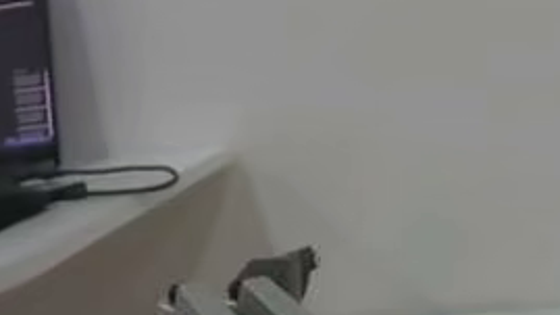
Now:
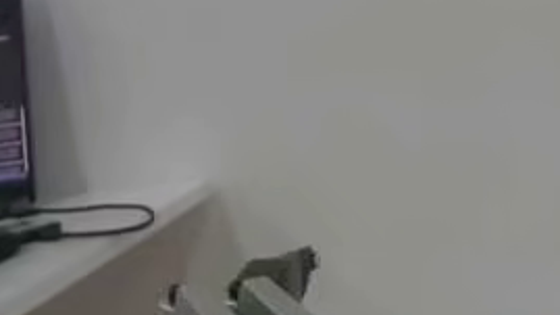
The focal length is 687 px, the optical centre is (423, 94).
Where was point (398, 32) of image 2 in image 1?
out of view
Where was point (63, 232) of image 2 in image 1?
[89, 191]
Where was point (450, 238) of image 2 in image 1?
[471, 205]
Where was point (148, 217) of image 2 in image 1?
[172, 177]
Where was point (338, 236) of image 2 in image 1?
[358, 202]
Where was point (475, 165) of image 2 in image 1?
[496, 132]
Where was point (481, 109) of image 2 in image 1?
[503, 75]
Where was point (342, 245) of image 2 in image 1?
[362, 210]
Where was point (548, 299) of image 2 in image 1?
out of view
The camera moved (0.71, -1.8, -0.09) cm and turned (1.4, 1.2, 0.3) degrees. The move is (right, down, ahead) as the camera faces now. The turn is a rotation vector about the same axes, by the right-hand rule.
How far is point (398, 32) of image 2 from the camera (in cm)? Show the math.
Match in image 1: out of view, so can't triangulate
Depth by eye ≈ 68.9 cm
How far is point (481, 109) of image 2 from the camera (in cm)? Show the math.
Match in image 1: (503, 75)
Lens distortion: small
Corrected for the turn = (503, 75) rotated by (-1.4, -1.2, -0.3) degrees = (488, 91)
Shift in y = 91 − 109 = -18 px
Pixels from centre = 91 − 94 = -3 px
Depth = (focal length × move down − pixels from centre × move ahead) / shift = (687 × (-1.8) − (-3) × (-0.09)) / (-18) = (-1236.6 − 0.27) / (-18) = -1236.87 / (-18) = 68.7 cm
